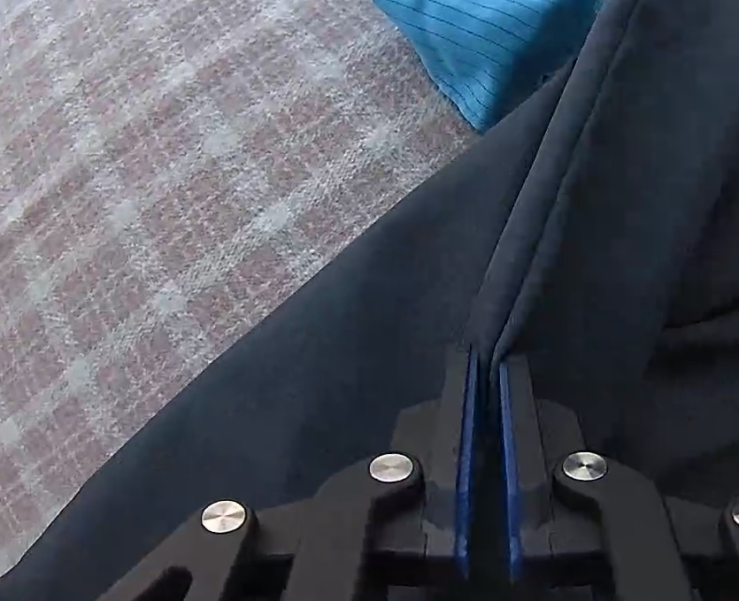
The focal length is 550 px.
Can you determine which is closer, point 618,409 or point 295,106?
point 618,409

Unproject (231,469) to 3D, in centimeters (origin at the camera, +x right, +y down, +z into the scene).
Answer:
(-3.9, 4.6, 14.0)

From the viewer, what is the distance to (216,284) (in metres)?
0.18

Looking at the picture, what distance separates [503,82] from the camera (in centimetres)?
16.2

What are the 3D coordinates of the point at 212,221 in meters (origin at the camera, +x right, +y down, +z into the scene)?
(-0.056, -0.026, 0.186)

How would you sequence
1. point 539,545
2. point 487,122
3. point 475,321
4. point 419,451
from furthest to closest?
1. point 487,122
2. point 475,321
3. point 419,451
4. point 539,545

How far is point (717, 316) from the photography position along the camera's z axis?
122 millimetres

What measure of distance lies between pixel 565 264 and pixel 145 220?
0.487ft

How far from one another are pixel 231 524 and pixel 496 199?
9.6 cm

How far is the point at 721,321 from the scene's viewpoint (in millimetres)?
121

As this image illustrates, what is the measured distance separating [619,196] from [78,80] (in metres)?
0.22

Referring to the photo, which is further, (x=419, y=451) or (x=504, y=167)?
(x=504, y=167)

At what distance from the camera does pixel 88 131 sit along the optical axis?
0.652ft

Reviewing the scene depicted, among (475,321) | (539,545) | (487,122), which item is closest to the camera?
(539,545)

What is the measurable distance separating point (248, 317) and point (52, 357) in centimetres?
8.6

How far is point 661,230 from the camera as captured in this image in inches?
4.49

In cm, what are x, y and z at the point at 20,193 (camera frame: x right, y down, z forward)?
(-15.5, -3.8, 19.8)

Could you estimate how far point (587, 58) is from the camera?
0.374ft

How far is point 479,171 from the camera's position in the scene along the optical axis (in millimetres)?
133

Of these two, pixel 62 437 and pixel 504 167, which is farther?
pixel 62 437

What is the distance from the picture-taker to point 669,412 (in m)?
0.13

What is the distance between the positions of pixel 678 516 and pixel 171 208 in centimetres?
18.1

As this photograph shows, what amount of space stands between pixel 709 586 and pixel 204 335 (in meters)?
0.16
